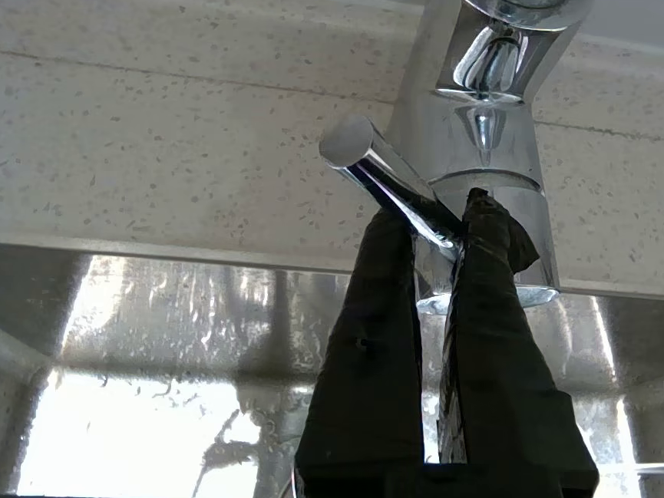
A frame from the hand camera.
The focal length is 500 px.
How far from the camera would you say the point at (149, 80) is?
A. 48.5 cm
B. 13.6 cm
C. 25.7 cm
C. 25.7 cm
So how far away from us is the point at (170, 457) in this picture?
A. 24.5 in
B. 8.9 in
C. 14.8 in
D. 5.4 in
C. 14.8 in
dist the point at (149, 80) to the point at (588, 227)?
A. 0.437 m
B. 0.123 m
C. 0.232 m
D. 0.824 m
C. 0.232 m
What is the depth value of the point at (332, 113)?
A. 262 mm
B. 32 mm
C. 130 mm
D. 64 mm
A. 262 mm
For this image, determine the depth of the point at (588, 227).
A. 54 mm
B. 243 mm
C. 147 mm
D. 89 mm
B. 243 mm
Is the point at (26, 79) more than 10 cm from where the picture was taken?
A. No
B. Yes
B. Yes
